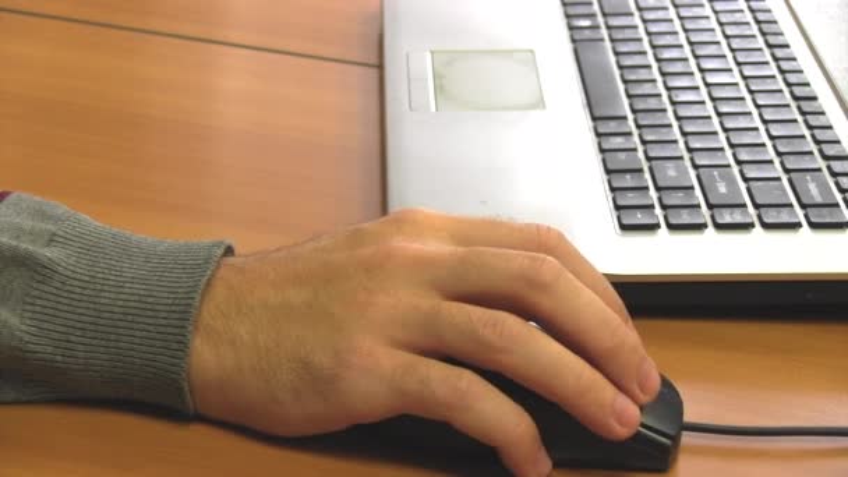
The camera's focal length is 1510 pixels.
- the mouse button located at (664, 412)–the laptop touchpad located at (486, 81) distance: 228 mm
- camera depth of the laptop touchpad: 712 mm
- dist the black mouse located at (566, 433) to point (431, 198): 134 mm
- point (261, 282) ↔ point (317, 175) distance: 118 mm
